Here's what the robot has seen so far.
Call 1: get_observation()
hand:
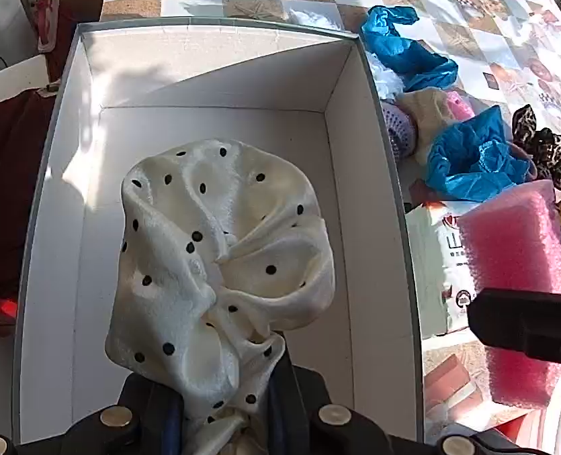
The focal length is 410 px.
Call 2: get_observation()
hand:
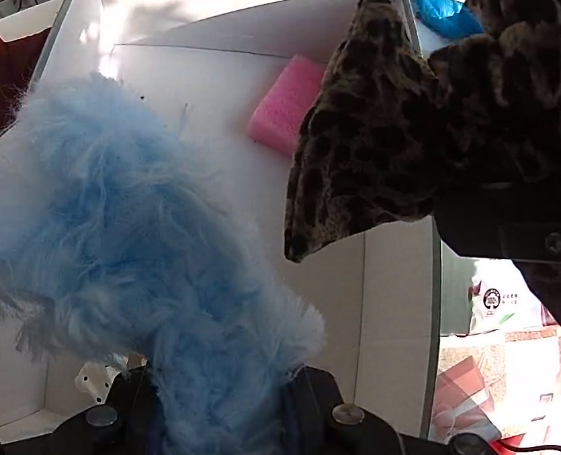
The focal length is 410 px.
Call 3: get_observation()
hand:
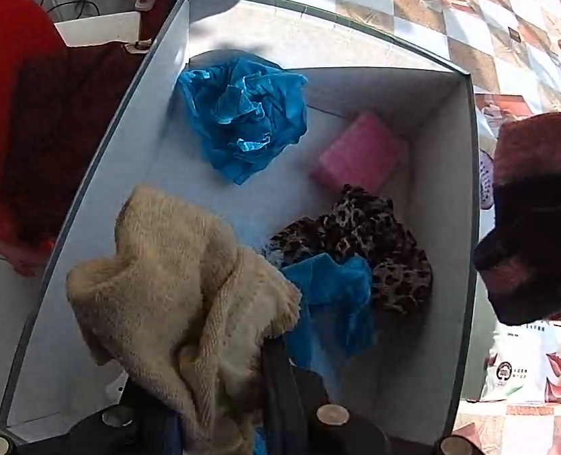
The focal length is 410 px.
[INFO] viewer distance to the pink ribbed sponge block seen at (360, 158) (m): 0.296
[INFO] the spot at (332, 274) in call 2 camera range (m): 0.268
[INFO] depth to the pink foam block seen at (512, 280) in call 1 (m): 0.111
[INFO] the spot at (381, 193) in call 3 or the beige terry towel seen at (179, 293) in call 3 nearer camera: beige terry towel seen at (179, 293) in call 3
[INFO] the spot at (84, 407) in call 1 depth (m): 0.238
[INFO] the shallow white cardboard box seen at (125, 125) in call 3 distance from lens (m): 0.203
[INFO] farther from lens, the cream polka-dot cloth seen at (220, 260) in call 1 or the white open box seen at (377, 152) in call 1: white open box
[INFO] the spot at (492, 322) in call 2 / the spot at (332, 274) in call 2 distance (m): 0.109
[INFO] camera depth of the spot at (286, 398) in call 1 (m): 0.085
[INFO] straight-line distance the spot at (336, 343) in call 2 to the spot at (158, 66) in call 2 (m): 0.236
